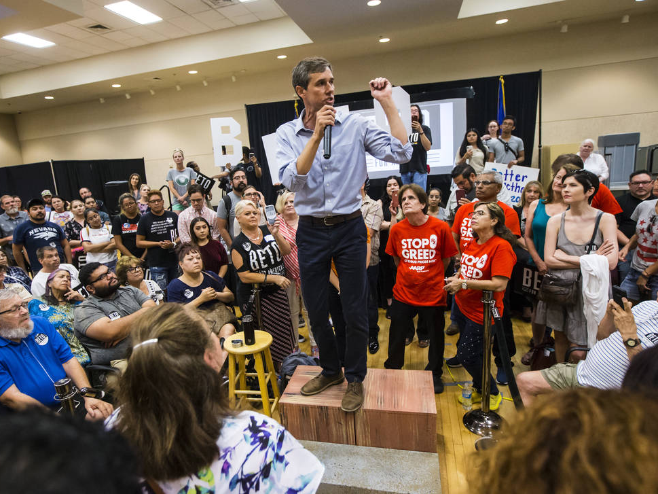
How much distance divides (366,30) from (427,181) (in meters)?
2.98

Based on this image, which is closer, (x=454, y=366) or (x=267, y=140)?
(x=454, y=366)

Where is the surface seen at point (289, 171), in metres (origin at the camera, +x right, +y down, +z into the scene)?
(-0.18, -0.34, 1.69)

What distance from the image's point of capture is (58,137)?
1085cm

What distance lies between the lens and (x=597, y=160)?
545 cm

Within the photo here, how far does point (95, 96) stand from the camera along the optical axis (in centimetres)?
969

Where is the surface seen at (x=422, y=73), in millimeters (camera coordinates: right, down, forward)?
(1982, -3696, 7987)

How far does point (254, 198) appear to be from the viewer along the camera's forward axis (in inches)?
162

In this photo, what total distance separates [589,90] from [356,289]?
26.2 feet

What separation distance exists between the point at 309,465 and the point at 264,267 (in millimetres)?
2048

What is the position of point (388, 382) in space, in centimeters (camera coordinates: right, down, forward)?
(36, 82, 224)

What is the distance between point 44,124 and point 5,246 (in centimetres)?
735

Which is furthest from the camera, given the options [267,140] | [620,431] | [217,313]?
[267,140]

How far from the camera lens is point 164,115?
9.80 meters

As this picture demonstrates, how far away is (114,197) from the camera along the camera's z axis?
8.76 metres

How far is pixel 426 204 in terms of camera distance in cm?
278

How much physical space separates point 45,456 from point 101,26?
796 cm

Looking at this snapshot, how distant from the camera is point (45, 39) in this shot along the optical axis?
6641 mm

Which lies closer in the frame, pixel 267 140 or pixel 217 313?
pixel 217 313

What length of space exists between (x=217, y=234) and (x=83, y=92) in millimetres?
7238

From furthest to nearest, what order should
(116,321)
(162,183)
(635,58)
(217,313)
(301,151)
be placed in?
(162,183) > (635,58) > (217,313) > (116,321) > (301,151)

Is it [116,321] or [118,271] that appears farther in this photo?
[118,271]

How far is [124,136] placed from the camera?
10.2m
